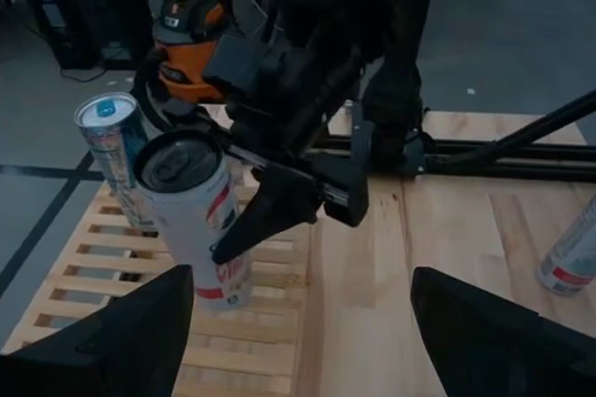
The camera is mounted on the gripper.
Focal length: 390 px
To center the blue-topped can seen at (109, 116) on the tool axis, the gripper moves 14.9 cm left and 2.7 cm up.
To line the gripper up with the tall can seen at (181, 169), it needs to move 6.5 cm left.
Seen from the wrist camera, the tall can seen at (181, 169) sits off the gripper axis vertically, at 0.7 cm up.
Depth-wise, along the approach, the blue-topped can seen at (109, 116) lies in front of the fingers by 23.4 cm.
